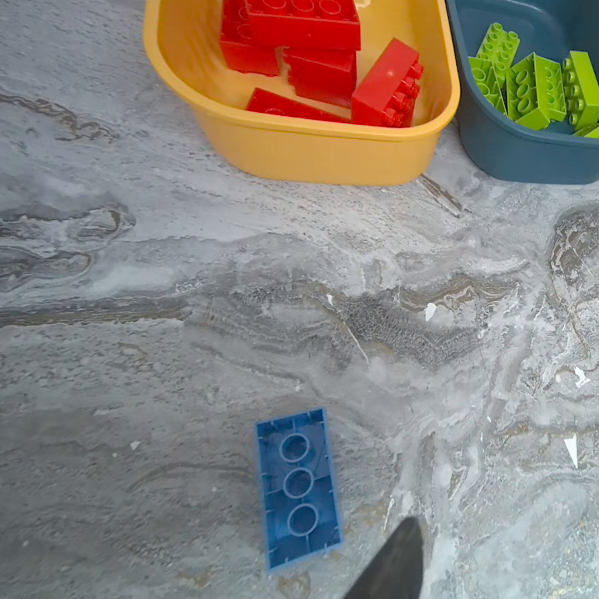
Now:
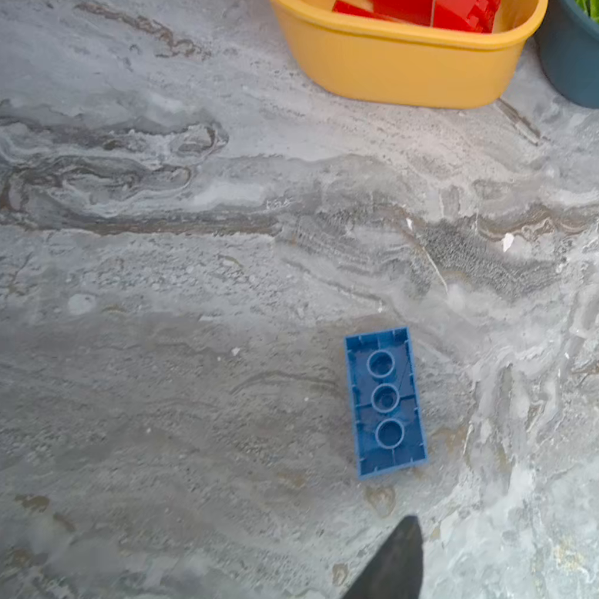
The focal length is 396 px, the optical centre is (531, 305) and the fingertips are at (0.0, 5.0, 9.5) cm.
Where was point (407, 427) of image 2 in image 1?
[321, 511]
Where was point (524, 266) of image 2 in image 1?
[446, 334]
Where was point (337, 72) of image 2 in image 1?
[254, 157]
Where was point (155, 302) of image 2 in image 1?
[41, 399]
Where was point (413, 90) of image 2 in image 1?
[334, 171]
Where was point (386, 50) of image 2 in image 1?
[303, 141]
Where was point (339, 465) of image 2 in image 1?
[249, 557]
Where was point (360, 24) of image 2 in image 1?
[274, 122]
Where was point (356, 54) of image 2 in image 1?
[272, 144]
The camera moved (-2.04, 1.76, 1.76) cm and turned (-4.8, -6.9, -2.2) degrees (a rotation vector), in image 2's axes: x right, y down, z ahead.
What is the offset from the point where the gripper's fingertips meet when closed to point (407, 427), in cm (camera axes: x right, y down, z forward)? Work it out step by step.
Same point in image 1: (321, 511)
Lens distortion: small
With the camera's turn undone = (321, 511) rotated by (4.8, 6.9, 2.2) degrees = (379, 454)
Shift in x = 379 - 407 = -28 px
Pixels from centre = 379 - 531 = -152 px
Depth = (focal length · move right - pixels from centre · move ahead) / shift = (396 · (-2.04) - (-152) · 1.76) / (-28) = (-807.84 - (-267.52)) / (-28) = -540.32 / (-28) = 19.3 cm
Right of the camera ≈ -6.0 cm
Down from the camera ≈ 5.5 cm
From the fingertips = (right, down, depth) - fingertips = (-6.0, 5.5, 19.3) - (0.0, 5.0, 9.5) = (-6.0, 0.5, 9.8) cm
Between the fingers? no
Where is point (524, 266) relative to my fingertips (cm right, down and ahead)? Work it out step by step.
Same point in image 1: (446, 334)
Lens distortion: small, but non-square pixels can throw off triangulation
Depth ≈ 25.5 cm
Right of the camera ≈ -0.5 cm
Down from the camera ≈ -2.3 cm
From the fingertips = (right, down, depth) - fingertips = (-0.5, -2.3, 25.5) - (0.0, 5.0, 9.5) = (-0.5, -7.3, 16.0) cm
Between the fingers? no
